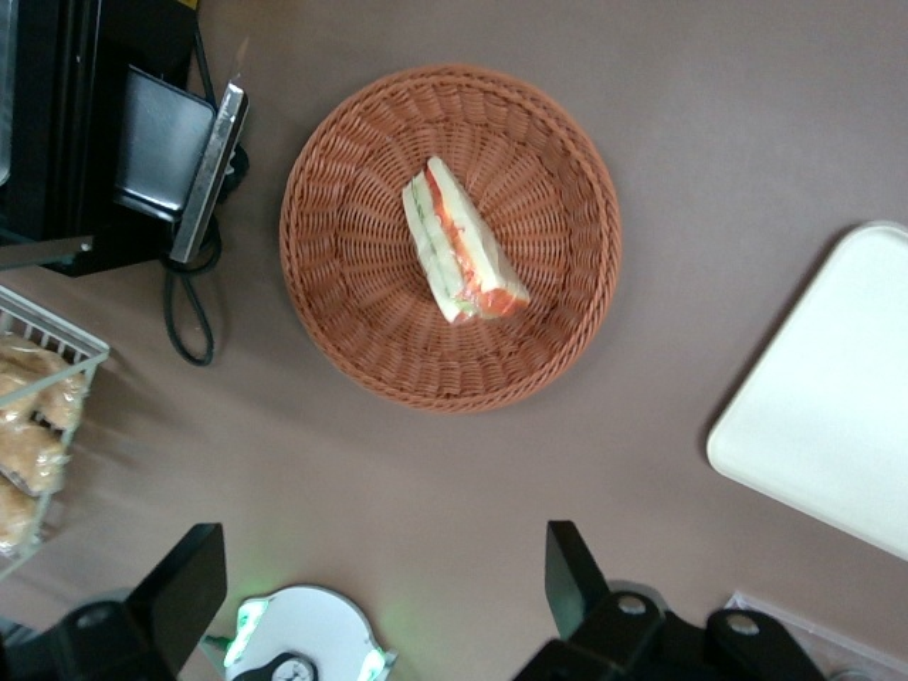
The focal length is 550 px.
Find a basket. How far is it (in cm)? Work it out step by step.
Position in the image: (531, 170)
Endpoints: (451, 65), (451, 412)
Apparent span = 412 − 65 = 347 px
Actual span ≈ 29.1 cm
Distance = focal length × actual span ÷ apparent span = 550 × 29.1 ÷ 347 = 46.1 cm
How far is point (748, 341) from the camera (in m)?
0.514
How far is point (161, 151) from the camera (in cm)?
47.3
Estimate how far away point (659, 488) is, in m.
0.571
